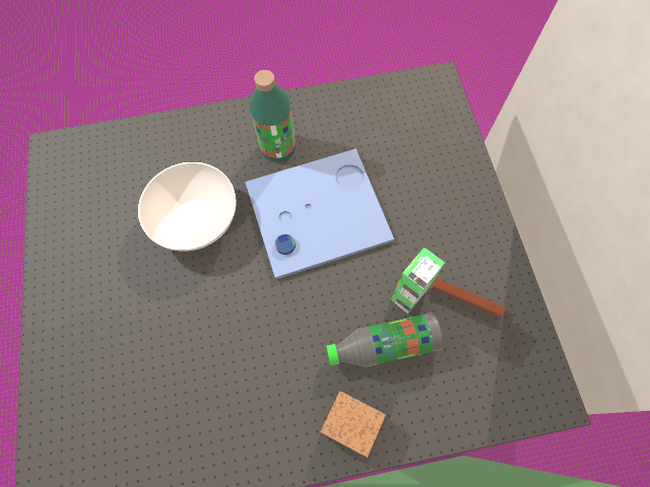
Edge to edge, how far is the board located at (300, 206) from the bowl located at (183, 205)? Approx. 3.7 centimeters
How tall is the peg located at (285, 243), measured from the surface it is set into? Approx. 0.9 centimeters
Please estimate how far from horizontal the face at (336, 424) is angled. Approx. 0°
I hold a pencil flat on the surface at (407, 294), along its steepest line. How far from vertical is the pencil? Approx. 0°
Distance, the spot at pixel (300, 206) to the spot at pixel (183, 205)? Approx. 20.9 centimeters
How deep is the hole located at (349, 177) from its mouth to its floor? Approx. 0.4 centimeters
